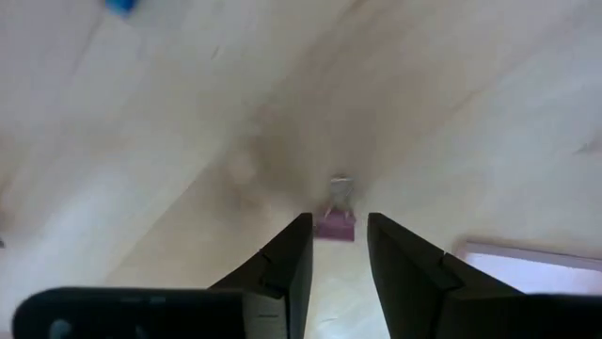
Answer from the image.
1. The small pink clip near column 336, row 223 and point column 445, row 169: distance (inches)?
Somewhere around 1.7 inches.
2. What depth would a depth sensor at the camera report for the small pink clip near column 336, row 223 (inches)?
Around 4.4 inches.
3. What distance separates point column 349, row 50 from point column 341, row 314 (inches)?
Around 4.4 inches.
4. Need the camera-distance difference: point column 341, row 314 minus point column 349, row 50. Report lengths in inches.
The gap is 2.0 inches.
